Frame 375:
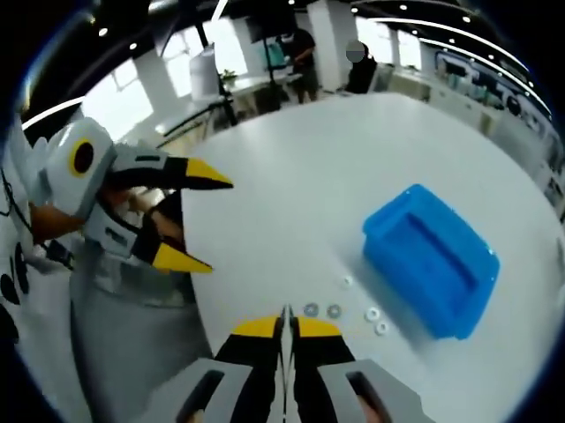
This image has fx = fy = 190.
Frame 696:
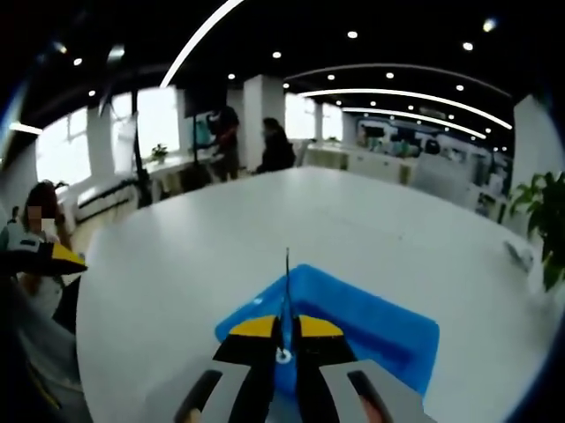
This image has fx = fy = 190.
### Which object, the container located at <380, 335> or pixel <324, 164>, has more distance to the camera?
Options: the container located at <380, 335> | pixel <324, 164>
pixel <324, 164>

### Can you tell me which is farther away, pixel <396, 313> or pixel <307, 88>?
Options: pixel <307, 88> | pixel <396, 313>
pixel <307, 88>

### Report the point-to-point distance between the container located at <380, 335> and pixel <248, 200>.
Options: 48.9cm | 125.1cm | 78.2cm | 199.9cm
48.9cm

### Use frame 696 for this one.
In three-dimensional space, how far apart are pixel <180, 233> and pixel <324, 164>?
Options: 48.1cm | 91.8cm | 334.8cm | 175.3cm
334.8cm

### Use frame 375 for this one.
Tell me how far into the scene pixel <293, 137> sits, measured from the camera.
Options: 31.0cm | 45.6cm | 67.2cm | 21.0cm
45.6cm

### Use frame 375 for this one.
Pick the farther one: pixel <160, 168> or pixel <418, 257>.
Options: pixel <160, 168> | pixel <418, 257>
pixel <418, 257>

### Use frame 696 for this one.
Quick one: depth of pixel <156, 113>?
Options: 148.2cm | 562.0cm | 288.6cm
288.6cm

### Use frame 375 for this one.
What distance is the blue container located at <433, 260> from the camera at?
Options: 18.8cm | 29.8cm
18.8cm

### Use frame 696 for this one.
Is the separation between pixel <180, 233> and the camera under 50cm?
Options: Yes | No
Yes

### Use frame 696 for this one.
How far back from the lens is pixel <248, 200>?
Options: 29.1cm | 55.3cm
55.3cm

